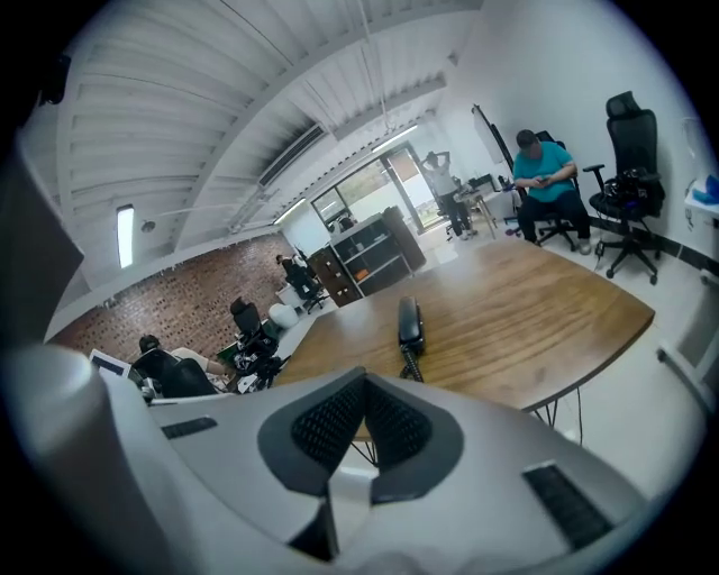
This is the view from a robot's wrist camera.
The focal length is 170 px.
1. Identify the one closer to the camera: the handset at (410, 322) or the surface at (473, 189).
The handset at (410, 322).
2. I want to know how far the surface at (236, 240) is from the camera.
343.2 cm.
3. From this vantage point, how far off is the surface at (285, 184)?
276.9 cm.
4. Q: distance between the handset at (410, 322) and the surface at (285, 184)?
345.6 cm.
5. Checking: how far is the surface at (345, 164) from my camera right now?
380.4 cm.
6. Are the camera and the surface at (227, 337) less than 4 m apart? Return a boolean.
True
